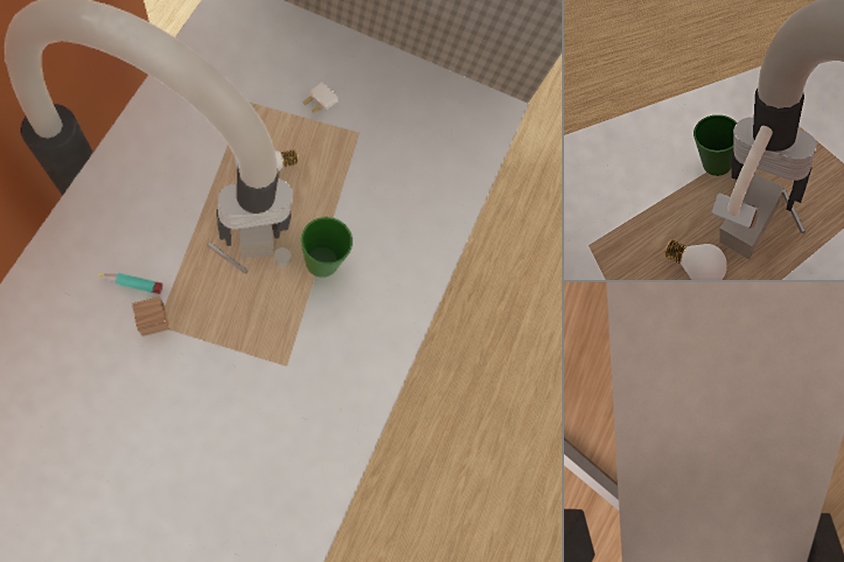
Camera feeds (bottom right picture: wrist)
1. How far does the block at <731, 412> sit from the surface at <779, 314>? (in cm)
Approx. 2.1 cm
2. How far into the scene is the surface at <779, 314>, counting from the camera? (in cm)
Approx. 6.0 cm
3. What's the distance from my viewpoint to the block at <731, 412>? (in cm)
Approx. 7.0 cm
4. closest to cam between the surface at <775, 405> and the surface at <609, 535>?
The surface at <775, 405>
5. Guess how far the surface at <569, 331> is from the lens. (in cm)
Approx. 12.2 cm
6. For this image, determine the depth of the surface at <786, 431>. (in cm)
Approx. 7.0 cm
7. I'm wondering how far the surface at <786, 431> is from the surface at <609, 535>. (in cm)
Approx. 12.4 cm
